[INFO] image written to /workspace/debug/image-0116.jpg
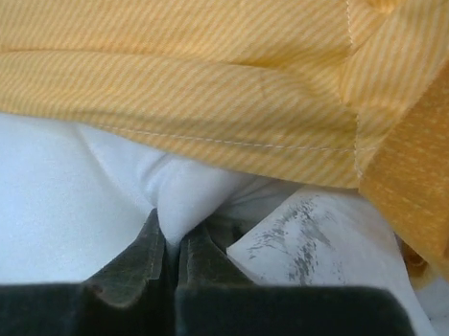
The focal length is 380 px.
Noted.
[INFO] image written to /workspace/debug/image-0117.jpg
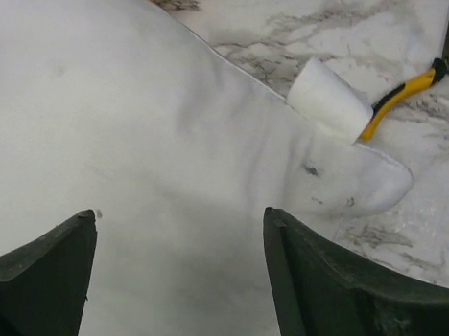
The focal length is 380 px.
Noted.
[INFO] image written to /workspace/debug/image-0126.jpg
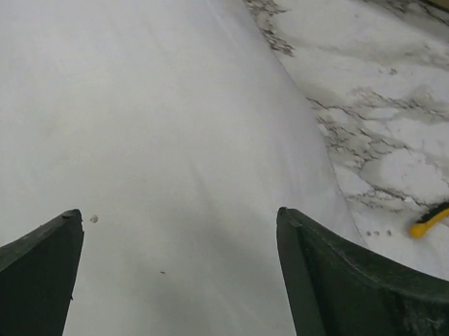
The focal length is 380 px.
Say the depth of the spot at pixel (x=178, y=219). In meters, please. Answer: 0.204m
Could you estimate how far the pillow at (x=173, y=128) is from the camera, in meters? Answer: 0.213m
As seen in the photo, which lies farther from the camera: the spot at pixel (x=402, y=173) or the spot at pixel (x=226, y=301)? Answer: The spot at pixel (x=402, y=173)
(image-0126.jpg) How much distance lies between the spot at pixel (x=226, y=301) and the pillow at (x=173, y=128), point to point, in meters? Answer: 0.098m
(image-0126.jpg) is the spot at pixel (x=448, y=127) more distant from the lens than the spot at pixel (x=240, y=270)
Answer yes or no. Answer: Yes
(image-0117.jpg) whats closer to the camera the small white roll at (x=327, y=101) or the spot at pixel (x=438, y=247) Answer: The small white roll at (x=327, y=101)
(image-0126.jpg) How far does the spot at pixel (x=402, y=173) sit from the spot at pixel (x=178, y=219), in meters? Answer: 0.264m
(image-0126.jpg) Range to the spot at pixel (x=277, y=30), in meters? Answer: 0.426m
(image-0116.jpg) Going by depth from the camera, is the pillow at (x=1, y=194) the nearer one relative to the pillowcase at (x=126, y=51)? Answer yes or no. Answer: No
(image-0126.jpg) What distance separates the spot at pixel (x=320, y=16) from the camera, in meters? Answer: 0.423m
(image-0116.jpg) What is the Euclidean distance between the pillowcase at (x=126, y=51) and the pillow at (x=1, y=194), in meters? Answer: 0.089m
